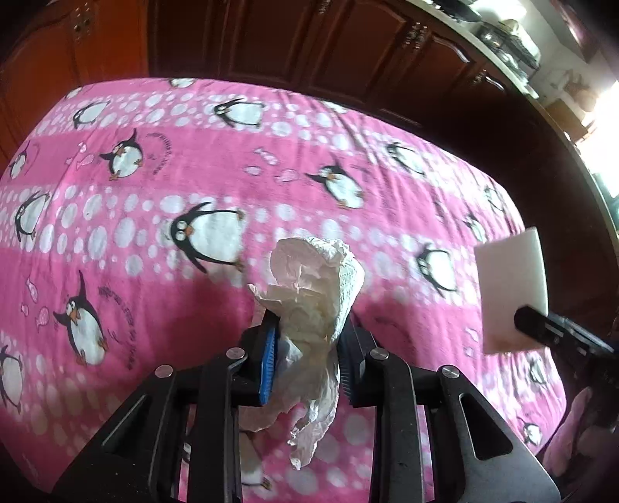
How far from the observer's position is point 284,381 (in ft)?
0.31

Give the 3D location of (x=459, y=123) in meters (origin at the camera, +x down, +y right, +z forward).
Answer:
(-0.776, 0.913, 1.050)

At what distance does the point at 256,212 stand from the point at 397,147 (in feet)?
0.64

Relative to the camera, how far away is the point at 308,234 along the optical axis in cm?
16.9

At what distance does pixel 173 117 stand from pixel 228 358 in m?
0.22

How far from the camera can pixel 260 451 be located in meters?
0.10

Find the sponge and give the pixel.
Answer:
(511,286)

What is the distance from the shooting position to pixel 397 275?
0.18m

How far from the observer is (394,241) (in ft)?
0.62

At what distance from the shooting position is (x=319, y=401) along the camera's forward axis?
0.310 ft

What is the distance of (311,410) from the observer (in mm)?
94

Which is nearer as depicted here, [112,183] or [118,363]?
[118,363]

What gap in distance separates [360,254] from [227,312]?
0.336 feet

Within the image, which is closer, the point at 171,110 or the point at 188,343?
the point at 188,343

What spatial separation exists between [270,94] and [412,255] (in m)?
0.23

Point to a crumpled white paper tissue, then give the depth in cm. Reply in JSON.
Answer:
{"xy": [317, 279], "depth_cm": 10.9}

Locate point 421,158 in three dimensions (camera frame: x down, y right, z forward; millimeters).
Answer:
(-120, 144, 257)

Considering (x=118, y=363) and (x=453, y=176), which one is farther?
(x=453, y=176)

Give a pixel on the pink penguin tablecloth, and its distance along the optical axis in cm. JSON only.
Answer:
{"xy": [155, 186], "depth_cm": 14.8}

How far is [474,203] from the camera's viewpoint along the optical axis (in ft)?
0.86
